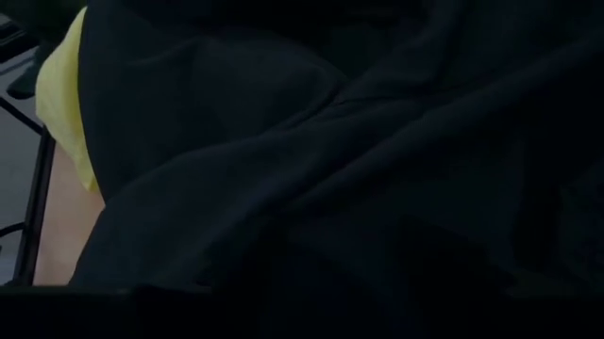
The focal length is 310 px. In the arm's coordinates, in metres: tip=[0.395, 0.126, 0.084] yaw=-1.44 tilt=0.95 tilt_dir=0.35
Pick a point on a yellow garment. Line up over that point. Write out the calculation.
Yellow garment: pixel (58, 99)
Spot straight below the gripper: (333, 222)
Gap right in the picture ≈ -0.187 m
Gap up in the picture ≈ 0.111 m
Picture right, in the arm's axes = (cos(yaw), sin(yaw)) = (cos(-1.44), sin(-1.44)) = (0.130, -0.991)
Picture up, in the arm's axes = (-sin(yaw), cos(yaw)) = (0.991, 0.130)
Move = gap right × picture right + gap up × picture up = -0.187 × (0.130, -0.991) + 0.111 × (0.991, 0.130) = (0.086, 0.200) m
Goal = tip + move = (0.395, 0.126) + (0.086, 0.200) = (0.481, 0.326) m
Length of the move = √(0.086² + 0.200²) = 0.218 m
Lined up already (within 0.02 m)? 0.218 ≥ 0.02, so no
